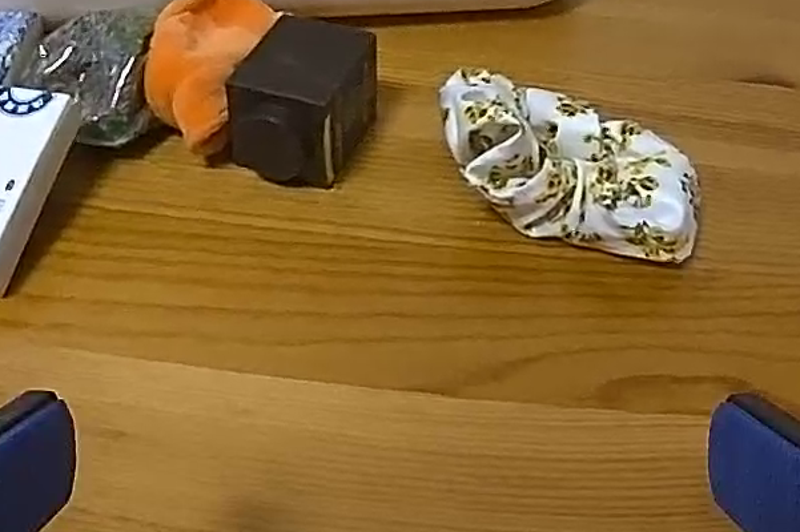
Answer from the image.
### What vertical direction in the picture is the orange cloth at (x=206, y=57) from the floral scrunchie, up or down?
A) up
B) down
A)

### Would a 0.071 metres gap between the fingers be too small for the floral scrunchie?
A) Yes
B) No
B)

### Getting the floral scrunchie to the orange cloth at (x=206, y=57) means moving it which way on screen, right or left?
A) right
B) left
B)

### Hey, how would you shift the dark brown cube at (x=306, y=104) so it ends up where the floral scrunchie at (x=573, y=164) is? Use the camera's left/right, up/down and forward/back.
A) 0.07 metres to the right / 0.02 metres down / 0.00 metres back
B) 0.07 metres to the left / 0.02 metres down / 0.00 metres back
A)

